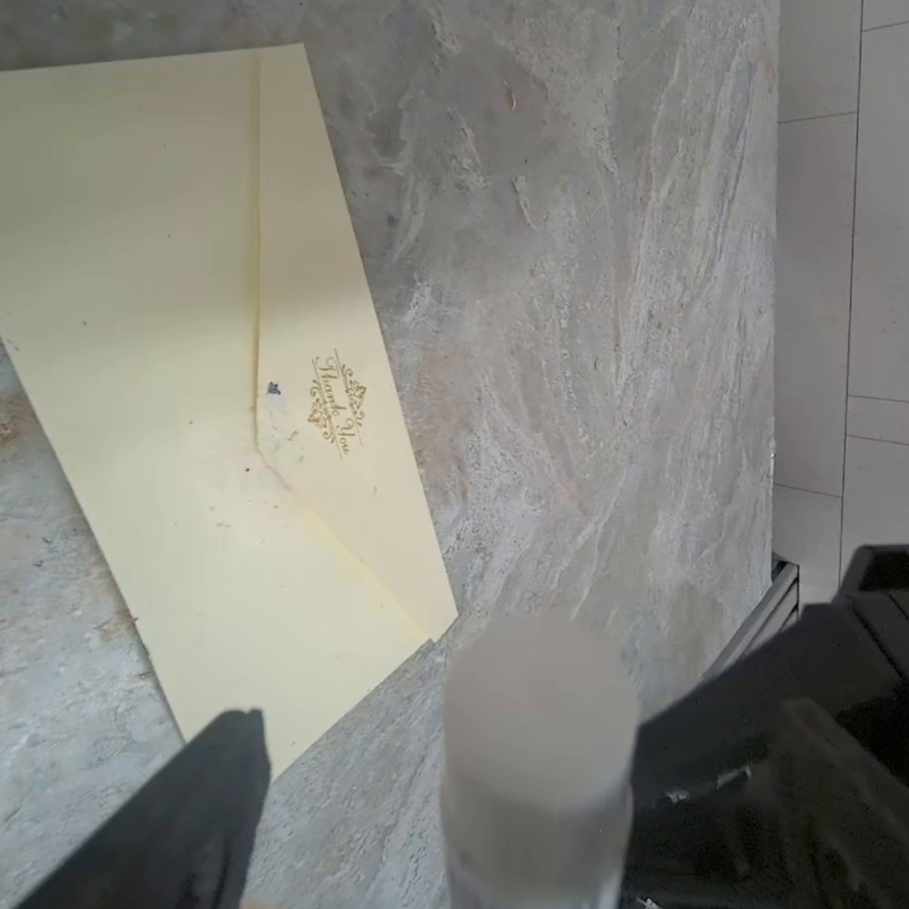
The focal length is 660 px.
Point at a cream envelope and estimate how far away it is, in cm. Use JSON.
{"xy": [132, 187], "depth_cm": 18.2}
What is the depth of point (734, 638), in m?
0.58
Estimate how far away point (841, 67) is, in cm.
57.6
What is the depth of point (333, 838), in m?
0.26
